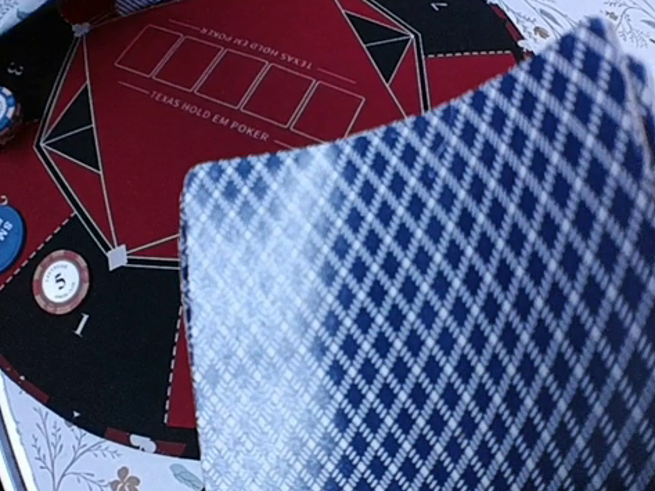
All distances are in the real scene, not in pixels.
The straight-line distance between pixel [191, 241] and pixel [198, 75] is 28 cm.
The camera sees pixel [191, 241] at a depth of 6 cm.
distance from pixel [82, 103] to pixel [172, 346] is roughly 19 cm
